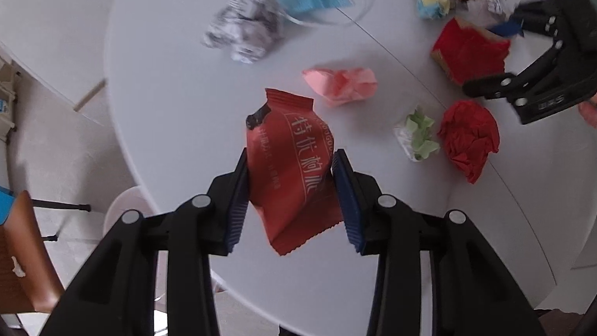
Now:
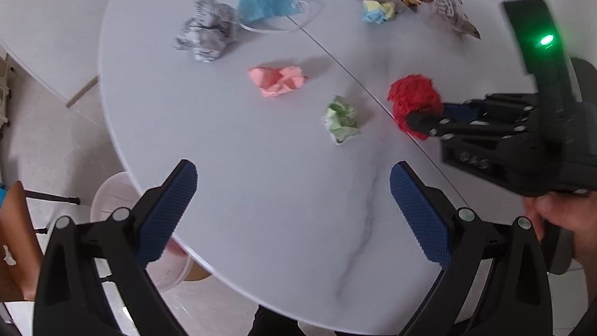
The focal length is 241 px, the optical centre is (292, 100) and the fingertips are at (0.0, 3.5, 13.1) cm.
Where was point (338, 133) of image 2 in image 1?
[423, 149]
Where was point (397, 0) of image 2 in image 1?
out of view
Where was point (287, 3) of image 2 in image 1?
out of view
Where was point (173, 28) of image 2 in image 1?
[199, 22]
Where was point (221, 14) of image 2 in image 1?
[266, 3]
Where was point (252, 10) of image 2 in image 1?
[298, 0]
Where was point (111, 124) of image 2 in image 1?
[121, 130]
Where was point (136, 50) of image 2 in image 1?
[155, 48]
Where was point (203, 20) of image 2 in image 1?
[243, 10]
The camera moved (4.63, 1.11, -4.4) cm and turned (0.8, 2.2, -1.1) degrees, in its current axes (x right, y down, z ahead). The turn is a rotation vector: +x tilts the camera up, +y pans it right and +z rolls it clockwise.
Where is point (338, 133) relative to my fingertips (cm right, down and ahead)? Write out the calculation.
In image 1: (423, 149)
Lens distortion: too large to triangulate
Depth by eye ≈ 19.8 cm
Right of the camera = (x − centre x) × depth / focal length = (338 − 292) × 19.8 / 241 = 3.8 cm
Down from the camera = (y − centre y) × depth / focal length = (133 − 100) × 19.8 / 241 = 2.7 cm
From the fingertips = (right, down, depth) − fingertips = (3.8, 2.7, 19.8) − (0.0, 3.5, 13.1) = (3.8, -0.8, 6.7) cm
Between the fingers? no
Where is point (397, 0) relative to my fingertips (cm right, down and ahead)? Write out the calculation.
In image 1: out of view, so can't triangulate
Depth by eye ≈ 27.5 cm
Right of the camera ≈ 13.8 cm
Down from the camera ≈ -13.0 cm
From the fingertips = (right, down, depth) − fingertips = (13.8, -13.0, 27.5) − (0.0, 3.5, 13.1) = (13.8, -16.5, 14.4) cm
Between the fingers? no
